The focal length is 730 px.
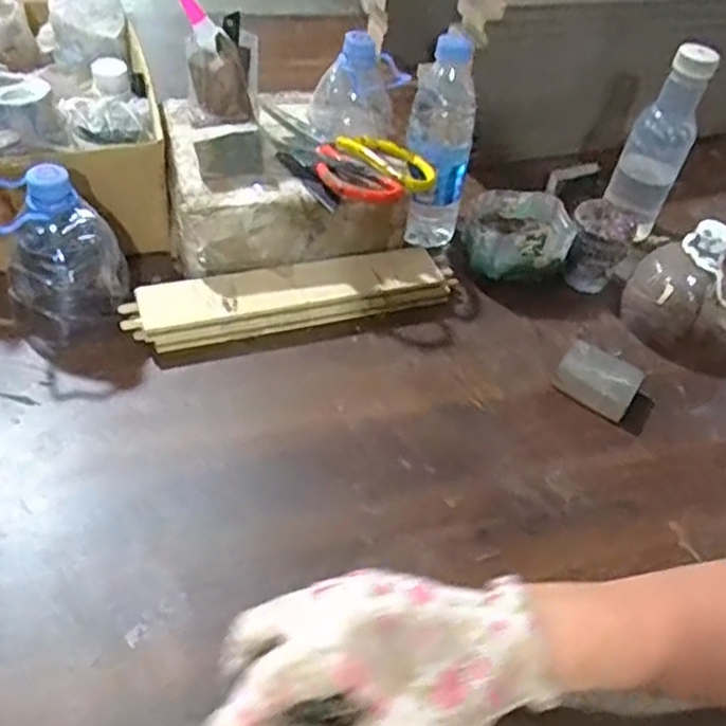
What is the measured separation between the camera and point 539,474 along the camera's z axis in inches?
23.47

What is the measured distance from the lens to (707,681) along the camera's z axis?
12.40 inches

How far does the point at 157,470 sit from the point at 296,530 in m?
0.121

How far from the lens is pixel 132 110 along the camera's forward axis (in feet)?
2.212

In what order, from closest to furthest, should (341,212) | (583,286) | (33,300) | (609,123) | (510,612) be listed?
(510,612), (33,300), (341,212), (583,286), (609,123)

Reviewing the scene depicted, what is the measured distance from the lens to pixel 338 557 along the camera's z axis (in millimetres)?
528

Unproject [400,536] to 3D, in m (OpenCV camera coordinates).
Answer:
(0.028, 0.129, 0.546)

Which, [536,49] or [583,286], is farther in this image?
[536,49]

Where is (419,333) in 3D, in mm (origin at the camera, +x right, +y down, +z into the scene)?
(54, -28, 705)

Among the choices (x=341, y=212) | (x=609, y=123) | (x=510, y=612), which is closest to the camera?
(x=510, y=612)

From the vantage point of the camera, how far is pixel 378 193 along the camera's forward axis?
0.664 m

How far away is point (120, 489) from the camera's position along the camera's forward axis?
0.553 metres

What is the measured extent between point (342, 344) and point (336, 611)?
394 mm

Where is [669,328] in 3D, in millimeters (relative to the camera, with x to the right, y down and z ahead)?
(296, -33, 710)

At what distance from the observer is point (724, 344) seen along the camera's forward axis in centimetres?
73.1

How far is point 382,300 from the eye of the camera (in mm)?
697

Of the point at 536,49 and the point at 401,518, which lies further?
the point at 536,49

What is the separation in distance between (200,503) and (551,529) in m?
0.271

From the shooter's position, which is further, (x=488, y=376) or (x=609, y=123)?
(x=609, y=123)

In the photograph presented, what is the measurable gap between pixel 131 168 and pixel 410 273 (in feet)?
0.897

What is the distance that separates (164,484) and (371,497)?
0.524 feet

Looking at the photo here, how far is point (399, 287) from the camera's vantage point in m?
0.697

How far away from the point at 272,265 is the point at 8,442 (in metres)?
0.274
